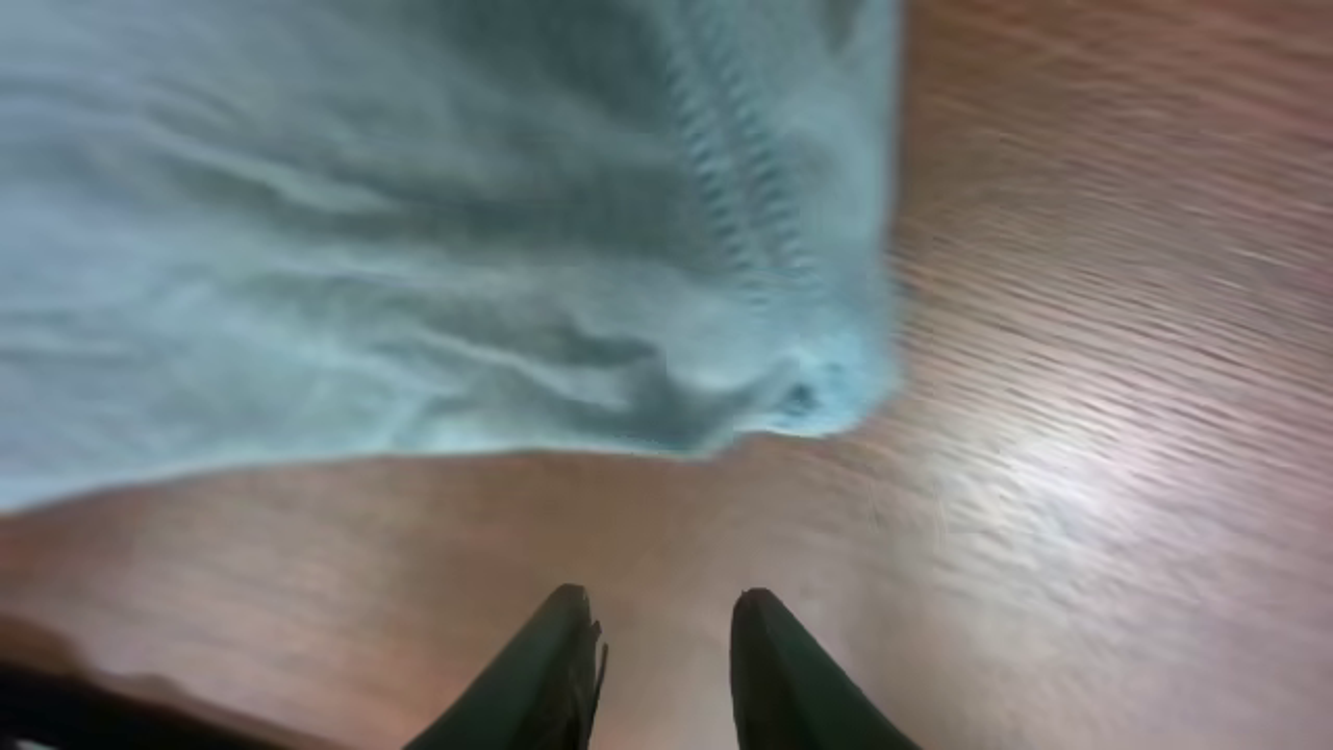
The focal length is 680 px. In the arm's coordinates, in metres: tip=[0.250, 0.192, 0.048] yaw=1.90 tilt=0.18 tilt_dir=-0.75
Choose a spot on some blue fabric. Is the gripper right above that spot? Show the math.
Blue fabric: at (405, 226)
Going straight down, the gripper lands at: (705, 400)
Offset right in the image ≈ -0.062 m
Offset up in the image ≈ 0.035 m
Image right, in the arm's axes = (cos(yaw), sin(yaw)) = (cos(1.90), sin(1.90)) = (-0.323, 0.946)
Image up, in the arm's axes = (-sin(yaw), cos(yaw)) = (-0.946, -0.323)
Move = offset right * image right + offset up * image up = -0.062 * (-0.323, 0.946) + 0.035 * (-0.946, -0.323) = (-0.013, -0.070) m
Goal = tip + move = (0.250, 0.192) + (-0.013, -0.070) = (0.237, 0.122) m
Distance to move = sqrt((-0.013)^2 + (-0.070)^2) = 0.071 m
Lined up (within 0.02 m)? 0.071 >= 0.02, so no
